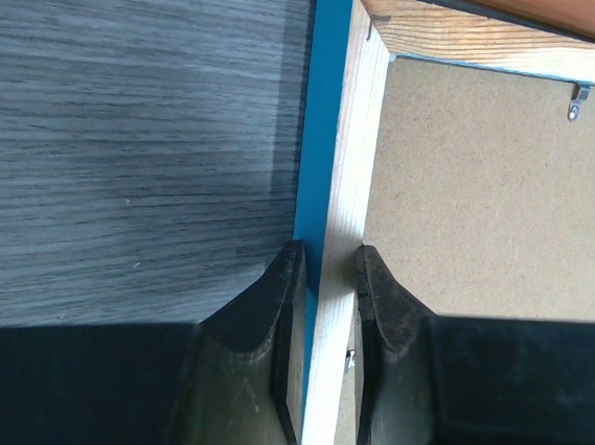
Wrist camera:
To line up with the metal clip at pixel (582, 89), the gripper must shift right.
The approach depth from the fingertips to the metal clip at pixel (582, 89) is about 78 millimetres.
